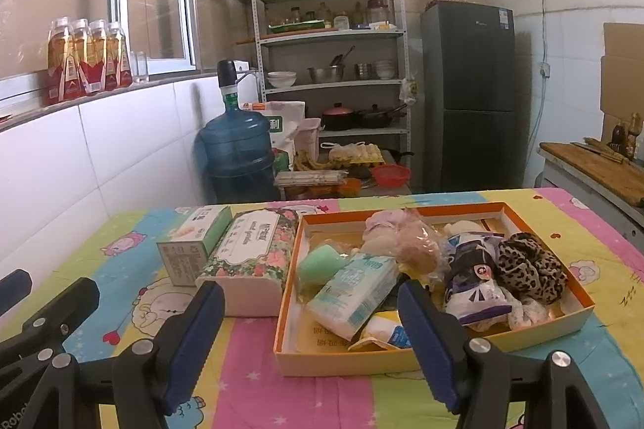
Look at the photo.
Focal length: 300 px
Query: If the floral tissue pack at column 253, row 255 and the dark printed pouch were both pushed rightward across the camera's view, which of the floral tissue pack at column 253, row 255 or the dark printed pouch would be in the lead?
Result: The dark printed pouch.
Query: From the camera's view, would pushing the floral tissue pack at column 253, row 255 on its left side make it slide toward the leopard scrunchie?
Result: Yes.
Query: Which side of the dark printed pouch would you tap to send it away from the middle of the picture, right or left?
Result: Left.
Query: Tapping the green sponge on its left side as the camera sees it: will that move the green sponge away from the leopard scrunchie?
Result: No.
Query: Within the frame, could more equal-width items be lined up side by side to the left of the small carton at column 194, row 242 than to its right?
Result: No.
